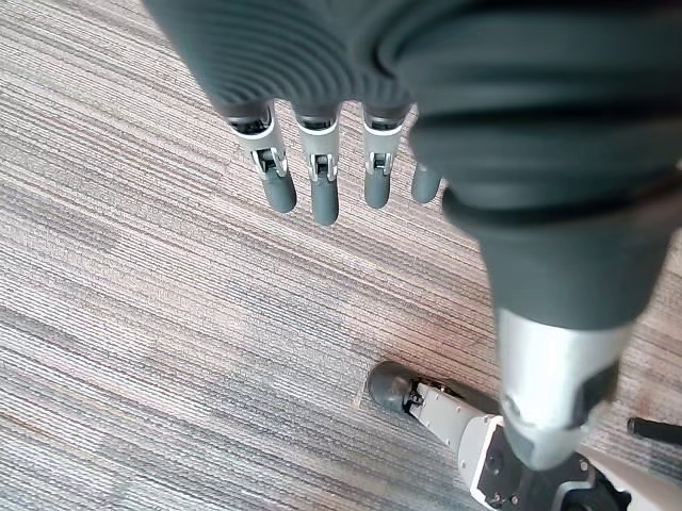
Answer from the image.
A string stretched from the surface at [345, 218] to the surface at [413, 43] would measure 0.411 m.
The surface at [621, 161] sits 0.038 m from the camera.
The direct distance between the surface at [471, 449] and the surface at [621, 161] works out to 0.293 m.
Between the surface at [345, 218] and the surface at [539, 82], the more distant from the lens is the surface at [345, 218].
The surface at [471, 449] appears at a camera distance of 0.269 m.
In camera coordinates, the surface at [422, 196] has a depth of 0.171 m.
